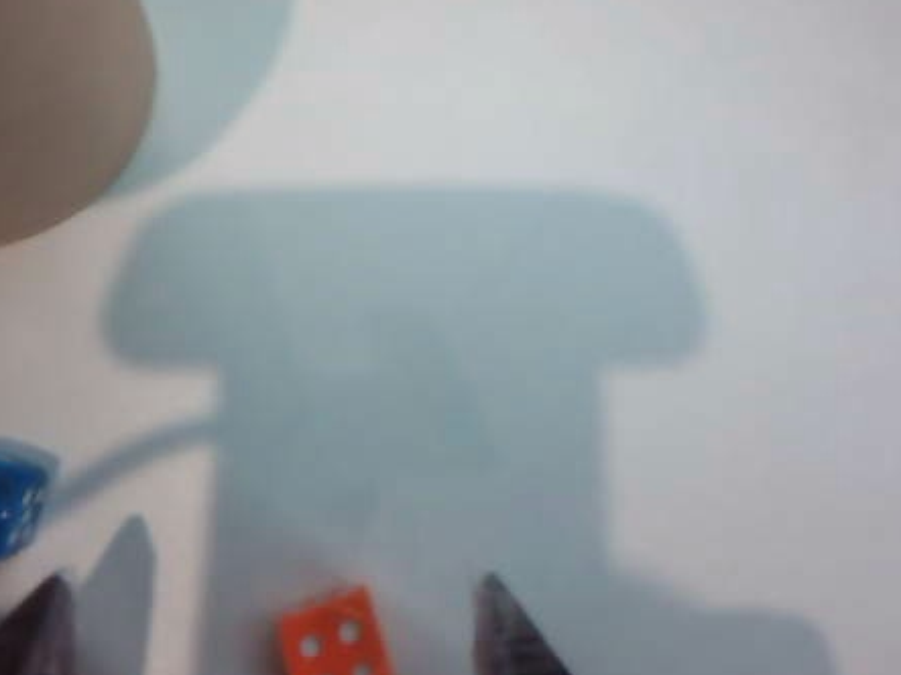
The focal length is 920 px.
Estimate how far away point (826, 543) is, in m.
0.129
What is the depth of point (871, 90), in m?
0.144
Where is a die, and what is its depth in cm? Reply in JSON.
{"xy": [334, 649], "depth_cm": 11.5}
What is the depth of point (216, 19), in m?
0.147
